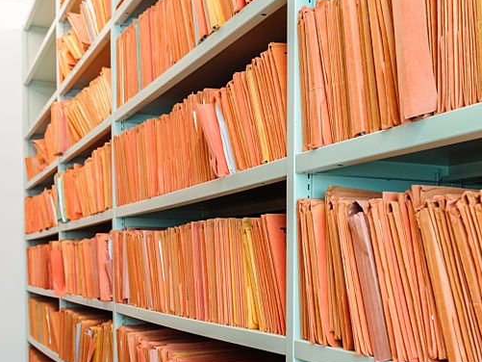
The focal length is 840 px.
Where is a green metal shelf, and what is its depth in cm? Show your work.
Location: (208, 189)
Endpoints: (115, 215), (285, 168)
Size in pixels = sqrt((285 - 115)^2 + (215 - 168)^2) = 176 px
Actual size ≈ 56.0 cm
Depth = focal length * actual size / size in pixels = 840 * 56.0 / 176 = 267.3 cm
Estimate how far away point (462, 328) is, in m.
1.826
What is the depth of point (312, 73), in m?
2.180
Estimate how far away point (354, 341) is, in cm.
205.9
